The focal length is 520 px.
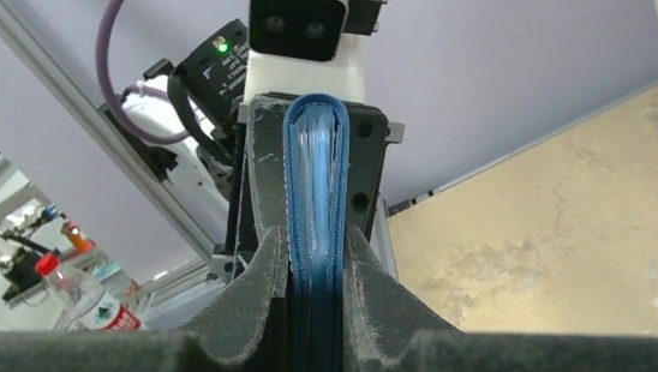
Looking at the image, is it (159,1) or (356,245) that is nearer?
(356,245)

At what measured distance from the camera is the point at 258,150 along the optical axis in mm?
226

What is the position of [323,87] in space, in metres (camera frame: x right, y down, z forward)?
(-0.003, -0.048, 0.252)

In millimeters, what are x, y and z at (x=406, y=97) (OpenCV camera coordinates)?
(116, -132, 783)

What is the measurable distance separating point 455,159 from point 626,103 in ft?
0.816

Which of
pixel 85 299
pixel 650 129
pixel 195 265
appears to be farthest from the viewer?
pixel 195 265

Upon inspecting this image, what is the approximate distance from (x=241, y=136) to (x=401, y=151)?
0.605 metres

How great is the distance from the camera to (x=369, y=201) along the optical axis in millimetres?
241

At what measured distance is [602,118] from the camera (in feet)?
2.380

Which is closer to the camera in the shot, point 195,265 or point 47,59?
point 47,59

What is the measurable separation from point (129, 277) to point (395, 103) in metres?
0.814

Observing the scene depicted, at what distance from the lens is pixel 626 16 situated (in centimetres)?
72.3

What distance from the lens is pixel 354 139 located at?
23.1 cm

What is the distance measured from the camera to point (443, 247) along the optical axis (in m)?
0.701

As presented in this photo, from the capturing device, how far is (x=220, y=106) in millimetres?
307

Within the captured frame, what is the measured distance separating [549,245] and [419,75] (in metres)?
0.305

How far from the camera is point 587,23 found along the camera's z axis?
2.385 feet

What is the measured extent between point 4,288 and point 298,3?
190.8 cm

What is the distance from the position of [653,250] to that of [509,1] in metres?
0.374

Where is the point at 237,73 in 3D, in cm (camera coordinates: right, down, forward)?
(-5.3, -6.5, 30.0)

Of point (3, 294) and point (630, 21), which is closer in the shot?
point (630, 21)

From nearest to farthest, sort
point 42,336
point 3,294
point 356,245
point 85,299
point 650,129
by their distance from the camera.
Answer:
point 42,336
point 356,245
point 650,129
point 85,299
point 3,294

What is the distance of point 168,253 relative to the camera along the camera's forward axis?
41.85 inches
